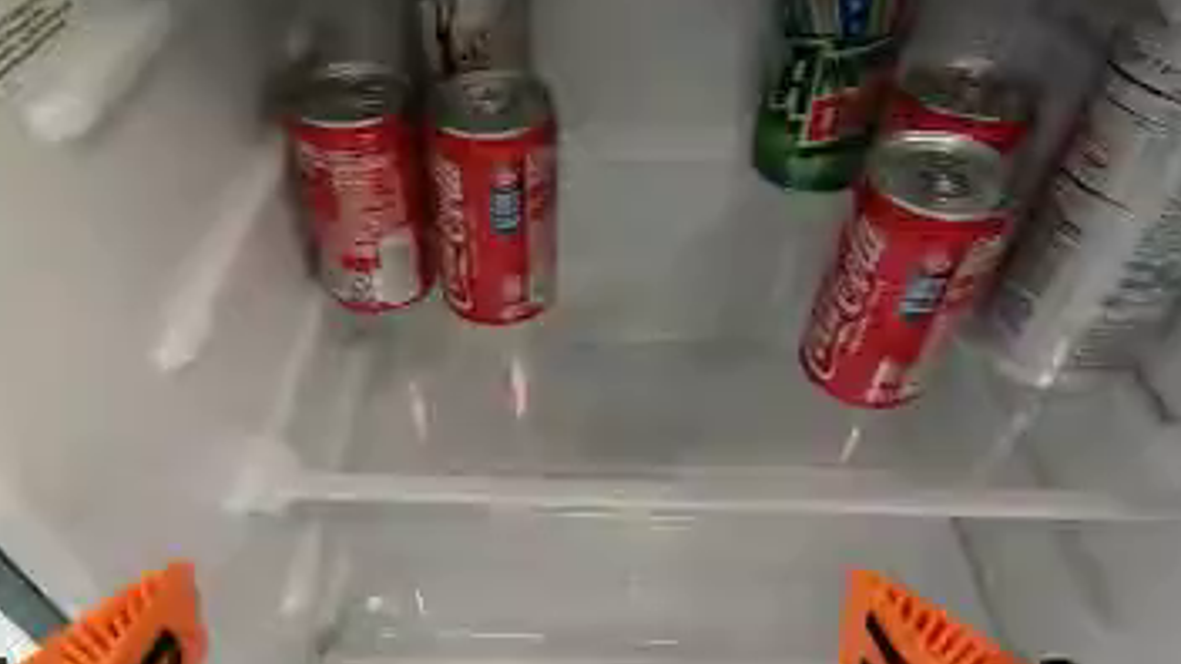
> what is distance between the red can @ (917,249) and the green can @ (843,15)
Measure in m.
The green can @ (843,15) lies at a distance from the red can @ (917,249) of about 0.166 meters.
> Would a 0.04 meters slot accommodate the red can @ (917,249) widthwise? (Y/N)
N
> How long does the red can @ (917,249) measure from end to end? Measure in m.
In the real world, the longest dimension of the red can @ (917,249) is about 0.110 meters.
